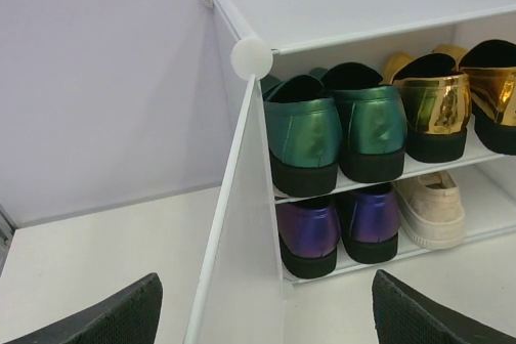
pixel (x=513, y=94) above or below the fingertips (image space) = Above.
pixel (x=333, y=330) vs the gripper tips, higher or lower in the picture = Lower.
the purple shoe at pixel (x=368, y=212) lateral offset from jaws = Right: 5.2 in.
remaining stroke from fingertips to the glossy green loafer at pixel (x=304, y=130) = 10.3 in.
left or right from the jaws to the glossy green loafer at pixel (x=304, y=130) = Right.
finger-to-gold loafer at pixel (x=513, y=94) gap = 17.6 in.
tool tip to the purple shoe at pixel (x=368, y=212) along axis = 10.5 in.
